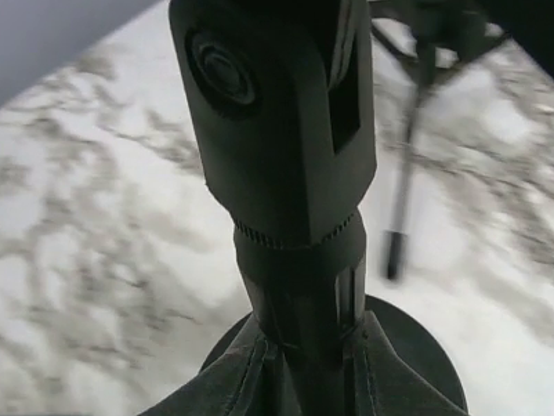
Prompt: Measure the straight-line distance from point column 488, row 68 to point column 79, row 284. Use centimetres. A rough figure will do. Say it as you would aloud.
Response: twenty-five centimetres

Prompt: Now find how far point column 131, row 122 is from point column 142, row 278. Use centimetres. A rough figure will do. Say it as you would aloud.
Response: eleven centimetres

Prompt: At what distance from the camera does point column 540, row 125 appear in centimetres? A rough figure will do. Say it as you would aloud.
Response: twenty-eight centimetres

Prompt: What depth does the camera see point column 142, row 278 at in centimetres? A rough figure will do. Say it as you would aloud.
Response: twenty-eight centimetres

